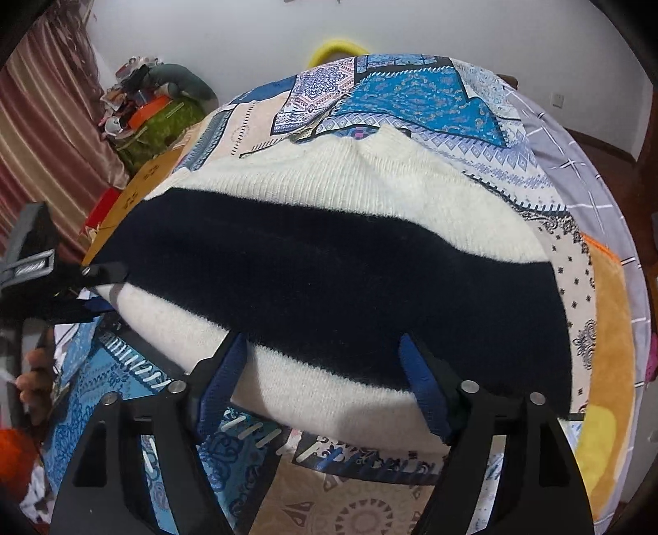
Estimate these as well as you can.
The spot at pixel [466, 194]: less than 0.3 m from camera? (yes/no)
yes
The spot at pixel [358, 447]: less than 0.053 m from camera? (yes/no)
no
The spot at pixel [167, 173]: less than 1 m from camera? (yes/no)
yes
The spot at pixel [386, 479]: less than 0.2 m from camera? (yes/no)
yes
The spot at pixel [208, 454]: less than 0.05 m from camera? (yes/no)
no
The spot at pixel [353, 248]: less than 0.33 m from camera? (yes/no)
yes
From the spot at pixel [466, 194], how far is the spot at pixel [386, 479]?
0.190 m
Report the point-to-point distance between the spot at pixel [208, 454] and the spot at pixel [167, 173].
0.778 m
